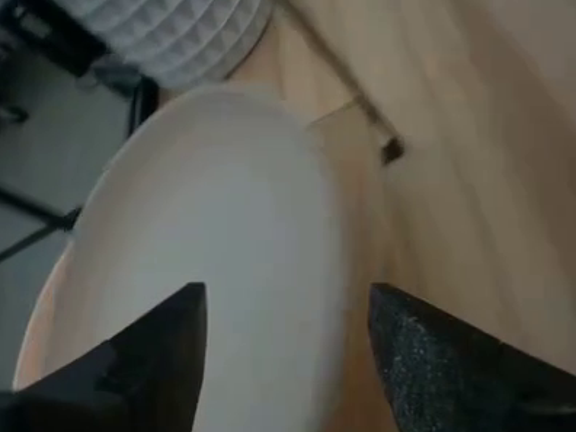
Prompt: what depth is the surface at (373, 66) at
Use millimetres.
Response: 292 millimetres

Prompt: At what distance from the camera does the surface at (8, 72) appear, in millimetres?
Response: 3613 millimetres

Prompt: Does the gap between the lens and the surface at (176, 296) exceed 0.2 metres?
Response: no

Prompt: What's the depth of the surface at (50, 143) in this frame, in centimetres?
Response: 264.0 centimetres

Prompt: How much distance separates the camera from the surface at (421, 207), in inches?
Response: 9.3 inches

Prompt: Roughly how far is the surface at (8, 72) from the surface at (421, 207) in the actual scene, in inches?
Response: 167.3 inches

